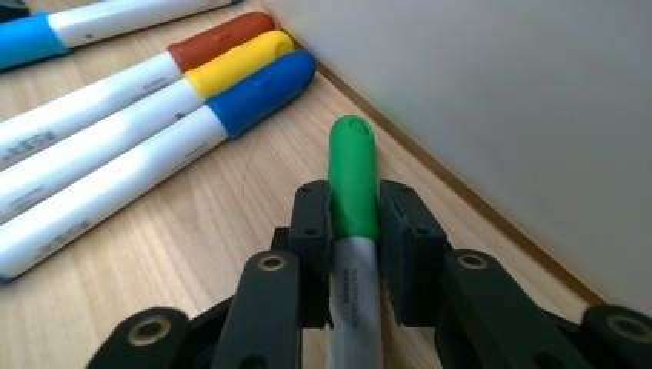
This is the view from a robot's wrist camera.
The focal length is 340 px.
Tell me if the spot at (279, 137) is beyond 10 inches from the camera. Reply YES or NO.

NO

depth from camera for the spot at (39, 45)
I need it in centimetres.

The depth is 14.9 centimetres.

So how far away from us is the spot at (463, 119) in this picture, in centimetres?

Maybe 9.1 centimetres.

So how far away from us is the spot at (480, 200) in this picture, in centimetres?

Somewhere near 11.7 centimetres.

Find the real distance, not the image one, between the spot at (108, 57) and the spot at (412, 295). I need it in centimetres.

Around 17.3 centimetres.

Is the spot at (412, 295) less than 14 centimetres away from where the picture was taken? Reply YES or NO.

YES

